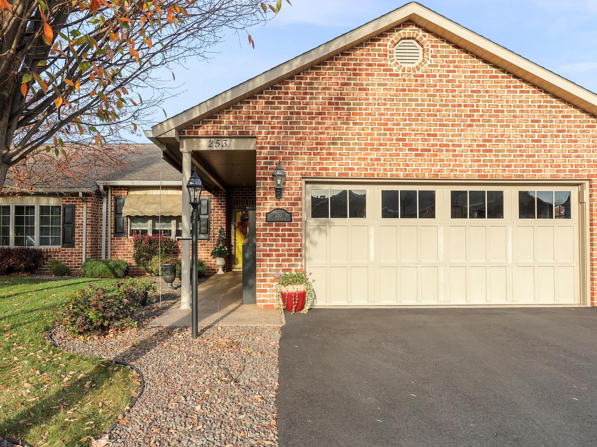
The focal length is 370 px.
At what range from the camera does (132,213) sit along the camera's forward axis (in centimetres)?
1307

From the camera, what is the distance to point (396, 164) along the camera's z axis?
780cm

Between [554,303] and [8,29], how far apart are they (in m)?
9.92

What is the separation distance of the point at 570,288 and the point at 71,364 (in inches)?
377

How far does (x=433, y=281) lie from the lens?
801 centimetres

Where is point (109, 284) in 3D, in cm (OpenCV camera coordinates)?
(-517, 168, 986)

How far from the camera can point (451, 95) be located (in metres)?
7.93

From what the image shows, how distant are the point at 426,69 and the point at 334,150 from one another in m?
2.60

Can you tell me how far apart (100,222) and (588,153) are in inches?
582

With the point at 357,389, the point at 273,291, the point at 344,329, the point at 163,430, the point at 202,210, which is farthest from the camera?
the point at 202,210

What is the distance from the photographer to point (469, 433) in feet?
10.8

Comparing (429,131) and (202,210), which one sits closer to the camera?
(429,131)

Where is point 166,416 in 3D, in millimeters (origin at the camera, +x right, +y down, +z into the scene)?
(-1232, 1799, 3375)

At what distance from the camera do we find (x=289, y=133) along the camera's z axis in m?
7.59

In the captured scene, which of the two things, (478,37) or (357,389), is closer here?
(357,389)

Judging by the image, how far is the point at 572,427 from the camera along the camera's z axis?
3.42 m

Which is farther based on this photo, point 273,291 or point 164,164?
point 164,164

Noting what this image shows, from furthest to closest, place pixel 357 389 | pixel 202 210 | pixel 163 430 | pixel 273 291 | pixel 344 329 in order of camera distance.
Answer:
1. pixel 202 210
2. pixel 273 291
3. pixel 344 329
4. pixel 357 389
5. pixel 163 430

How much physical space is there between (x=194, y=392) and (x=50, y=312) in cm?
520

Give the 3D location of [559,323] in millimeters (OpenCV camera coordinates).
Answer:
(4620, 1783, 6796)

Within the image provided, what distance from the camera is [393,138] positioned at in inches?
307

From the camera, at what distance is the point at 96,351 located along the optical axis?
17.1 feet

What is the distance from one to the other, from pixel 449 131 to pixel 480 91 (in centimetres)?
108
